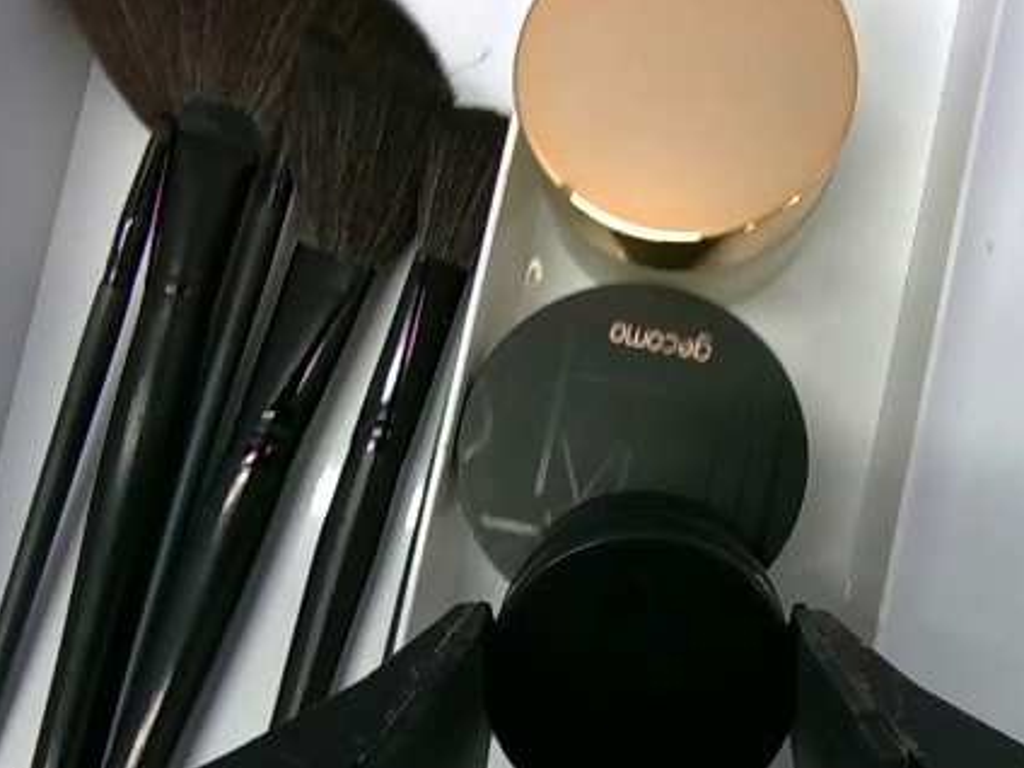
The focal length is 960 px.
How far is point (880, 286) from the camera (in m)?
0.19
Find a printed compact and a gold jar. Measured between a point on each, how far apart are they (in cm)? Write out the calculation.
Printed compact: pixel (629, 414), depth ≈ 15.8 cm
Gold jar: pixel (684, 78), depth ≈ 15.3 cm
Difference in the image plane ≈ 5.5 cm
Depth difference = 15.8 - 15.3 = 0.5 cm
Distance = √(difference in the image plane² + depth difference²) = √(5.5² + 0.5²) = 5.5 cm
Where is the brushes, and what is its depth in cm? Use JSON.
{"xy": [235, 356], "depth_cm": 19.0}
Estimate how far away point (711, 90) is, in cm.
15.3
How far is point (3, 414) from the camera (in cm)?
19.3
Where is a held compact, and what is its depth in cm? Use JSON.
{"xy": [638, 716], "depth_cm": 13.7}
